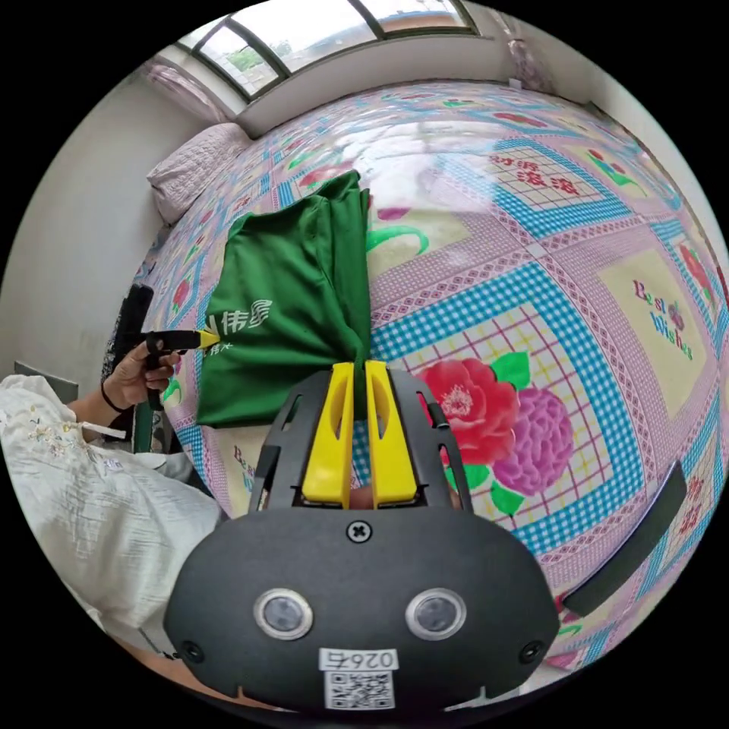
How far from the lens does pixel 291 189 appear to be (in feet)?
1.38

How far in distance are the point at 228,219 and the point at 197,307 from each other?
1.228ft

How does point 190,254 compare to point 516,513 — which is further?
point 190,254

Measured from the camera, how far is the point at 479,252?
0.21m

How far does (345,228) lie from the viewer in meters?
0.25

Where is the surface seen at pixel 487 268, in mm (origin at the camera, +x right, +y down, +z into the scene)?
(138, -114, 200)

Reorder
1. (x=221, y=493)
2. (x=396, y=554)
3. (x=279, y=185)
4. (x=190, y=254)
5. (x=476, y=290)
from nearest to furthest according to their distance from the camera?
(x=396, y=554) < (x=476, y=290) < (x=221, y=493) < (x=279, y=185) < (x=190, y=254)

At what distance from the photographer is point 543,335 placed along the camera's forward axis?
0.17 meters

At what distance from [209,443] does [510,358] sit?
0.48 metres

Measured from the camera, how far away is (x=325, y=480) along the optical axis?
2.51 inches

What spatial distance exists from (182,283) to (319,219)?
2.284 ft

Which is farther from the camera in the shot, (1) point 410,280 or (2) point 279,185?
(2) point 279,185

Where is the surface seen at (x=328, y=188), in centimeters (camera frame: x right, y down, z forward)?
(-6.2, -30.9, 28.2)

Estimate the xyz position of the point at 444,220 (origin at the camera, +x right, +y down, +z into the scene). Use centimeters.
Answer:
(10.7, -20.1, 23.3)

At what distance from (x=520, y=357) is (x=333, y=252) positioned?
24.6 centimetres

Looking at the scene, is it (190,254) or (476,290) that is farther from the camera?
(190,254)

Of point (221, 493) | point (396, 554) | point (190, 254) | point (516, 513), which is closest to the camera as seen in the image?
point (396, 554)

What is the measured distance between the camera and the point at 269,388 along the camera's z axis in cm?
24.8

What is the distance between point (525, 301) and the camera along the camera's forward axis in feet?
0.58

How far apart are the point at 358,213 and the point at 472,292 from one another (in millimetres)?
192

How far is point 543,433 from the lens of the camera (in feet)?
0.49

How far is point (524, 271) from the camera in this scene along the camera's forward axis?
182mm

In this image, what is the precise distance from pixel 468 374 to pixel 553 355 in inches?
3.59
